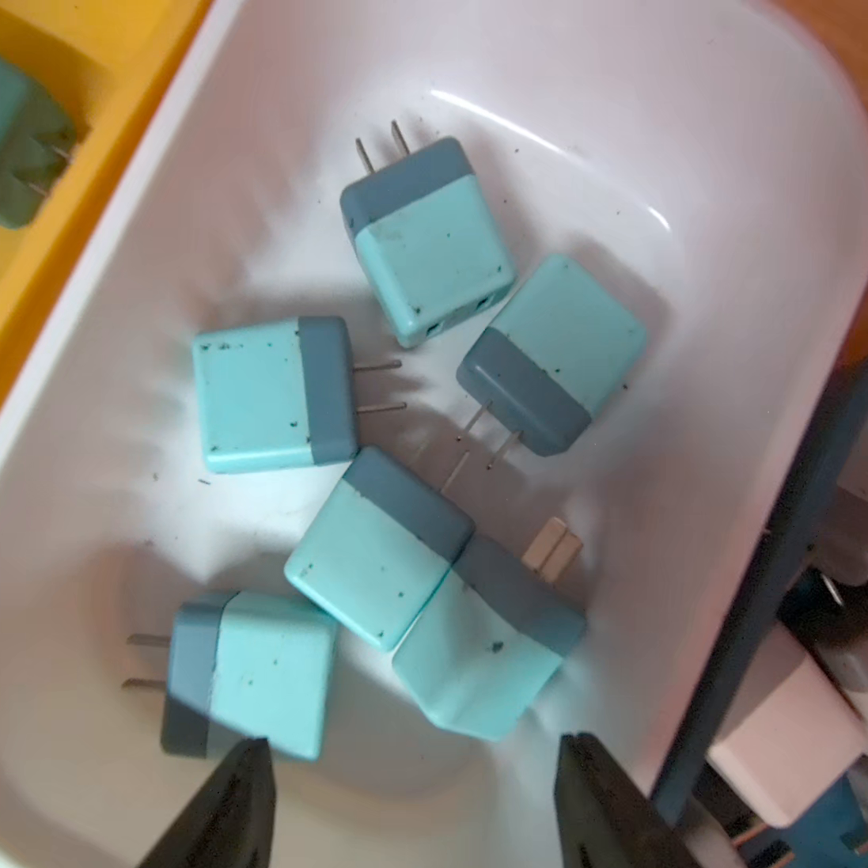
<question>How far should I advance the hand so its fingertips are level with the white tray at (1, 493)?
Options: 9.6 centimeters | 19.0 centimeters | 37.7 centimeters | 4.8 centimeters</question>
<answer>4.8 centimeters</answer>
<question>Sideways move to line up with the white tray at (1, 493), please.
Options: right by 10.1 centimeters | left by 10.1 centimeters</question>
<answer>left by 10.1 centimeters</answer>
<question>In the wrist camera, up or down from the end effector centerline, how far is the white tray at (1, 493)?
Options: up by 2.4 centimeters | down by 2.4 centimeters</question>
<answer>up by 2.4 centimeters</answer>
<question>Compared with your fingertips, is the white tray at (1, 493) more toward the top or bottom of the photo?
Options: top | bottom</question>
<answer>top</answer>
